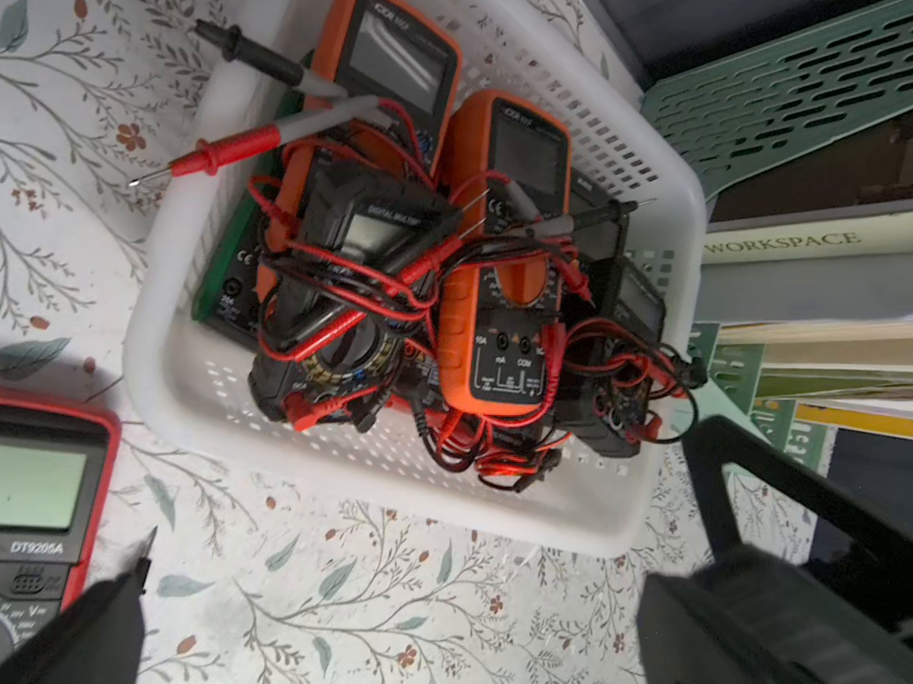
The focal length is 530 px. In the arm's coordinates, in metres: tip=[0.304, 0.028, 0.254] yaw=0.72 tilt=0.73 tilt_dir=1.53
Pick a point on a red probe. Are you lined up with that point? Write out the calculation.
Red probe: at (230, 148)
Spot straight below the gripper: (201, 451)
Gap right in the picture ≈ 0.007 m
Gap up in the picture ≈ 0.110 m
Picture right, in the arm's axes = (cos(yaw), sin(yaw)) = (cos(0.72), sin(0.72)) = (0.752, 0.659)
Picture up, in the arm's axes = (-sin(yaw), cos(yaw)) = (-0.659, 0.752)
Move = gap right * picture right + gap up * picture up = 0.007 * (0.752, 0.659) + 0.110 * (-0.659, 0.752) = (-0.067, 0.087) m
New position = tip + move = (0.304, 0.028) + (-0.067, 0.087) = (0.237, 0.115) m
Distance to move = sqrt((-0.067)^2 + 0.087^2) = 0.110 m
Lined up (within 0.02 m)? 0.110 >= 0.02, so no
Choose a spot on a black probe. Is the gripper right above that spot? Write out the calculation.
Black probe: at (255, 54)
Spot straight below the gripper: (201, 451)
Gap right in the picture ≈ 0.016 m
Gap up in the picture ≈ 0.147 m
Picture right, in the arm's axes = (cos(yaw), sin(yaw)) = (cos(0.72), sin(0.72)) = (0.752, 0.659)
Picture up, in the arm's axes = (-sin(yaw), cos(yaw)) = (-0.659, 0.752)
Move = gap right * picture right + gap up * picture up = 0.016 * (0.752, 0.659) + 0.147 * (-0.659, 0.752) = (-0.085, 0.121) m
New position = tip + move = (0.304, 0.028) + (-0.085, 0.121) = (0.219, 0.149) m
Distance to move = sqrt((-0.085)^2 + 0.121^2) = 0.148 m
Lined up (within 0.02 m)? 0.148 >= 0.02, so no
